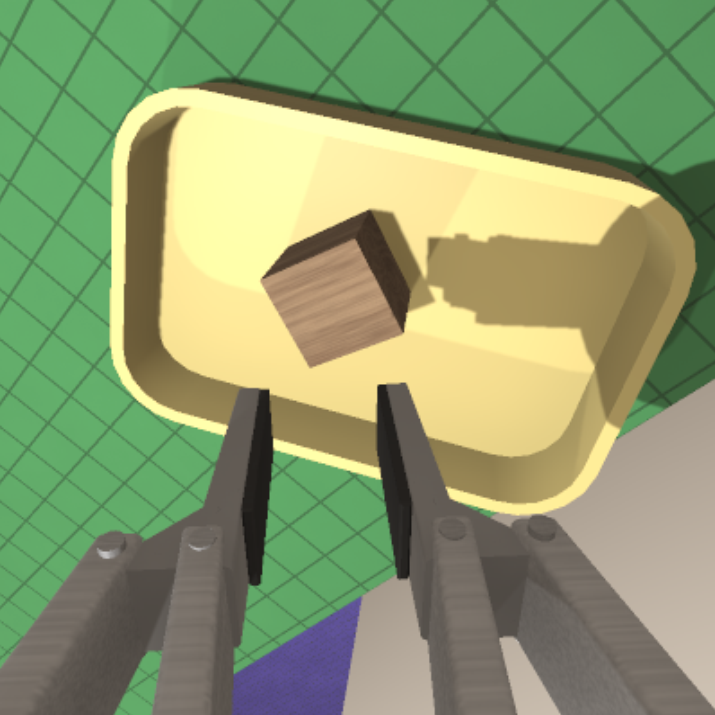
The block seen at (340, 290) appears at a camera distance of 245 mm.
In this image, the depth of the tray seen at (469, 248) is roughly 276 mm.
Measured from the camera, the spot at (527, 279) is 279 mm away.
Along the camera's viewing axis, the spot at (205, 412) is 311 mm out.
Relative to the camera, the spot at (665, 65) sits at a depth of 230 mm.
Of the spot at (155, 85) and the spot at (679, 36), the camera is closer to the spot at (679, 36).
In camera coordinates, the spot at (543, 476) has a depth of 309 mm.
